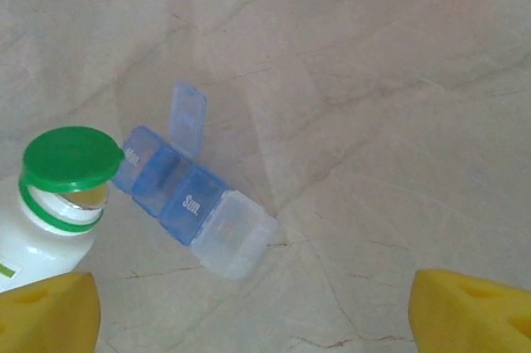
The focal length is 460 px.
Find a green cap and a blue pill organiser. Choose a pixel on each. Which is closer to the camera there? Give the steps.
Green cap: pixel (72, 159), depth: about 18.9 cm
Blue pill organiser: pixel (227, 229), depth: about 23.5 cm
Depths: 18.9 < 23.5
Answer: green cap
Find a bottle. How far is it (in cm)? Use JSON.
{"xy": [30, 232], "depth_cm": 18.7}
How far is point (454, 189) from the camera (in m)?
0.212
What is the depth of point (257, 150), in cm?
27.0
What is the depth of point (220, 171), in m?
0.276
